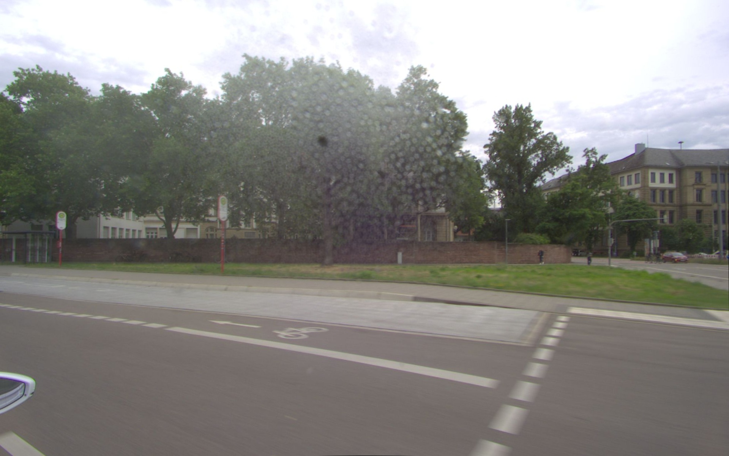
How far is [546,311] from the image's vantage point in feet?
26.7

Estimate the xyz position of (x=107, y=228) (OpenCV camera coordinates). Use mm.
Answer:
(-37182, -922, 53894)

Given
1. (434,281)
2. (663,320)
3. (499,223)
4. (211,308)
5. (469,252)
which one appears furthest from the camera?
(499,223)

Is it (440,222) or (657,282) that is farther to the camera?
(440,222)

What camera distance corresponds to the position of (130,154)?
121 feet

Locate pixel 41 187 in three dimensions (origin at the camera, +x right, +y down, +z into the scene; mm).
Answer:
(-28599, -4033, 32962)

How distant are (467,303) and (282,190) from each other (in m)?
31.3

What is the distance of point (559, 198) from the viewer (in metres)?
48.7

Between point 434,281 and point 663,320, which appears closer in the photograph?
point 663,320

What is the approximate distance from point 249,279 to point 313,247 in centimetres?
2182

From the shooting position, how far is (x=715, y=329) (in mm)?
6703

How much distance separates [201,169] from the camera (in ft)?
116

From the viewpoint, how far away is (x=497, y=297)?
32.6 feet

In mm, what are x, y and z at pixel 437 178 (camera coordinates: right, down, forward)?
(7195, -5402, 36768)

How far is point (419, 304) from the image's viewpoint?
9169mm

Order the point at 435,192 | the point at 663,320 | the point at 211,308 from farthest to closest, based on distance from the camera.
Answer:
the point at 435,192, the point at 211,308, the point at 663,320

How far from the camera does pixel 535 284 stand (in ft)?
45.1

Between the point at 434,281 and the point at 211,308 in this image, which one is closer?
the point at 211,308

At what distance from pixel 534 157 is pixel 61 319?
57.2 meters

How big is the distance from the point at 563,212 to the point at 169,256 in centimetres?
4642

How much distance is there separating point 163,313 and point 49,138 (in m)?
38.1

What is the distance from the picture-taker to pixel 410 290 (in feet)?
35.3

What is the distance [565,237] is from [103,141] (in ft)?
166
